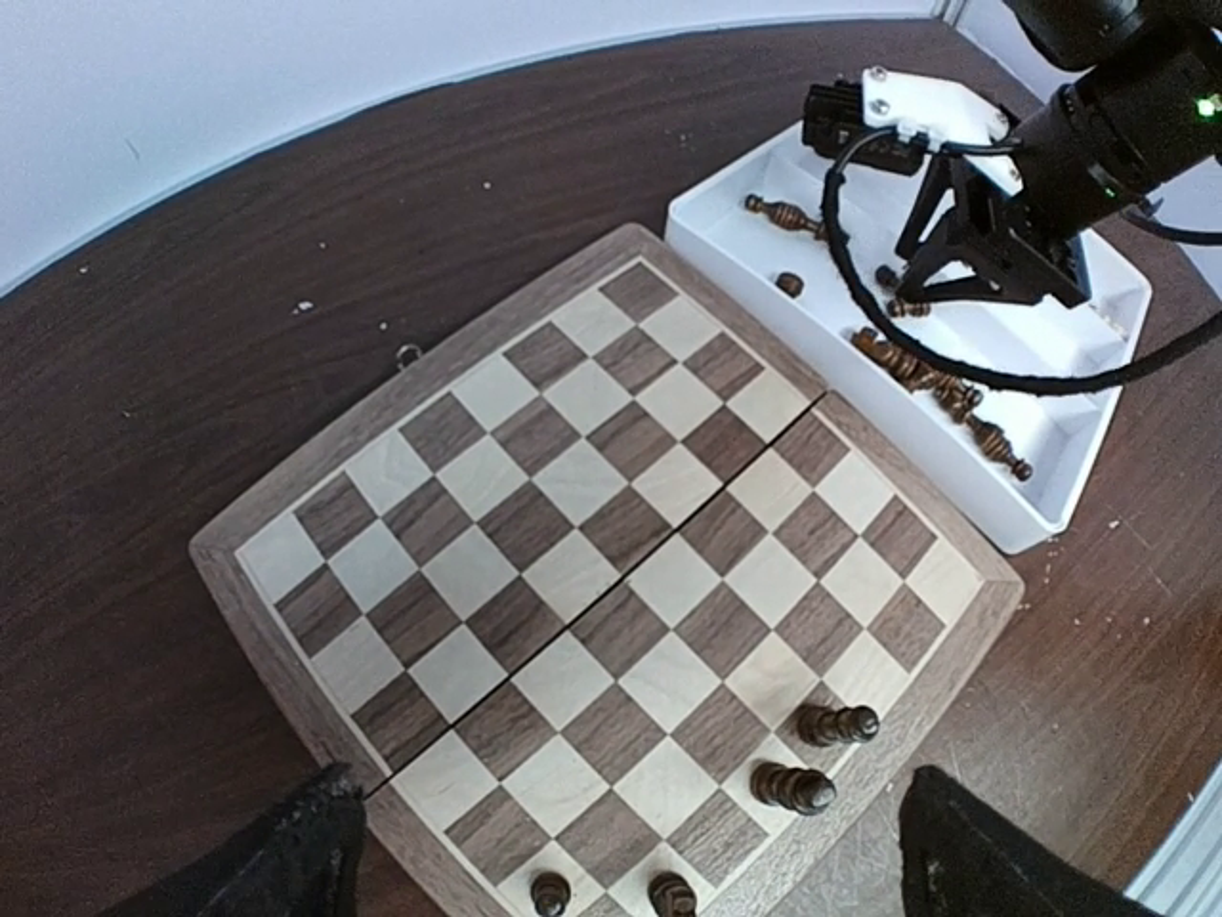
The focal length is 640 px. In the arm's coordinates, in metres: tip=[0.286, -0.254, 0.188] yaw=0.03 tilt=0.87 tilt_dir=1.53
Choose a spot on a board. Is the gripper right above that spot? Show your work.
Board: at (554, 587)
Spot straight below the gripper: (599, 782)
Gap right in the picture: about -0.021 m
Gap up in the picture: about 0.078 m
Picture right, in the arm's axes = (cos(yaw), sin(yaw)) = (cos(0.03), sin(0.03)) = (1.000, 0.030)
Picture up, in the arm's axes = (-sin(yaw), cos(yaw)) = (-0.030, 1.000)
Move = gap right * picture right + gap up * picture up = -0.021 * (1.000, 0.030) + 0.078 * (-0.030, 1.000) = (-0.023, 0.077) m
New position = tip + move = (0.286, -0.254) + (-0.023, 0.077) = (0.263, -0.177) m
Length of the move = sqrt((-0.023)^2 + 0.077^2) = 0.080 m
Lined up (within 0.02 m)? 0.080 >= 0.02, so no
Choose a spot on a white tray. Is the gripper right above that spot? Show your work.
White tray: at (1045, 339)
Spot straight below the gripper: (599, 782)
Gap right in the picture: about 0.295 m
Gap up in the picture: about 0.254 m
Picture right, in the arm's axes = (cos(yaw), sin(yaw)) = (cos(0.03), sin(0.03)) = (1.000, 0.030)
Picture up, in the arm's axes = (-sin(yaw), cos(yaw)) = (-0.030, 1.000)
Move = gap right * picture right + gap up * picture up = 0.295 * (1.000, 0.030) + 0.254 * (-0.030, 1.000) = (0.287, 0.263) m
New position = tip + move = (0.286, -0.254) + (0.287, 0.263) = (0.573, 0.009) m
Length of the move = sqrt(0.287^2 + 0.263^2) = 0.389 m
Lined up (within 0.02 m)? 0.389 >= 0.02, so no
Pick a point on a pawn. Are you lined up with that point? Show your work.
Pawn: at (825, 726)
Spot straight below the gripper: (599, 782)
Gap right in the picture: about 0.084 m
Gap up in the picture: about 0.020 m
Picture right, in the arm's axes = (cos(yaw), sin(yaw)) = (cos(0.03), sin(0.03)) = (1.000, 0.030)
Picture up, in the arm's axes = (-sin(yaw), cos(yaw)) = (-0.030, 1.000)
Move = gap right * picture right + gap up * picture up = 0.084 * (1.000, 0.030) + 0.020 * (-0.030, 1.000) = (0.083, 0.023) m
New position = tip + move = (0.286, -0.254) + (0.083, 0.023) = (0.369, -0.231) m
Length of the move = sqrt(0.083^2 + 0.023^2) = 0.086 m
Lined up (within 0.02 m)? 0.086 >= 0.02, so no
